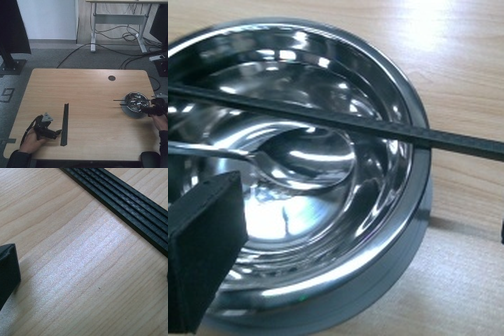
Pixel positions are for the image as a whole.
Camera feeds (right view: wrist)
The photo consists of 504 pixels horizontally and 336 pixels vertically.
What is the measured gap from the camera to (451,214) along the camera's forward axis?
159 millimetres

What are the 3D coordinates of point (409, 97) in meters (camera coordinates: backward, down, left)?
(-0.131, -0.031, -0.032)

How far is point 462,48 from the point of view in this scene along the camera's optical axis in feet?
0.73

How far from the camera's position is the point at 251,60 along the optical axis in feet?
0.53

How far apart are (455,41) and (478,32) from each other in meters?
0.02

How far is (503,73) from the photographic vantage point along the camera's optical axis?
8.25 inches

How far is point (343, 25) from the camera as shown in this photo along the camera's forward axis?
0.761ft

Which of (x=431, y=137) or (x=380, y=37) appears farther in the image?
(x=380, y=37)

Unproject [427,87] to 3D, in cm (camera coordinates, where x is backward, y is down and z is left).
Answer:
(-20.2, -5.4, -6.2)

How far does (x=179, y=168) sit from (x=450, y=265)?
138 mm

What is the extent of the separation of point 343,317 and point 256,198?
0.231 feet

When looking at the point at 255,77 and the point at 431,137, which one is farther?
the point at 255,77

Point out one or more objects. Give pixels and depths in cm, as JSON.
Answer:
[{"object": "wooden table", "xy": [471, 56], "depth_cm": 21.7}, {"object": "steel bowl", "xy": [282, 216], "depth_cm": 15.2}, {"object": "thin black rod", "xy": [331, 122], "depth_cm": 12.1}, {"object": "metal spoon", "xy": [289, 164], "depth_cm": 15.1}]

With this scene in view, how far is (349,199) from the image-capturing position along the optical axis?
149 millimetres

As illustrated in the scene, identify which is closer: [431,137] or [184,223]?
[184,223]

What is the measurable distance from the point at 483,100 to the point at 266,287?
17.7cm

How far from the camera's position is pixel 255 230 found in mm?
149

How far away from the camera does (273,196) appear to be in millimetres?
156
